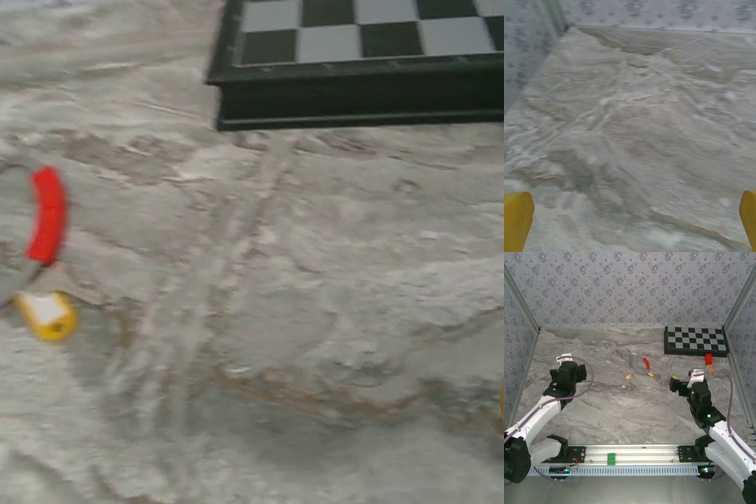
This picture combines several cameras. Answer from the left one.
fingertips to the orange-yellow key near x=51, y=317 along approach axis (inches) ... 6.5
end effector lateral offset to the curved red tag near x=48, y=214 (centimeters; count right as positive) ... -11.0
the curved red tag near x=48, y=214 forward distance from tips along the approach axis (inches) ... 9.0
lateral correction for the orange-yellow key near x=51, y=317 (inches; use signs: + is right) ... -3.7
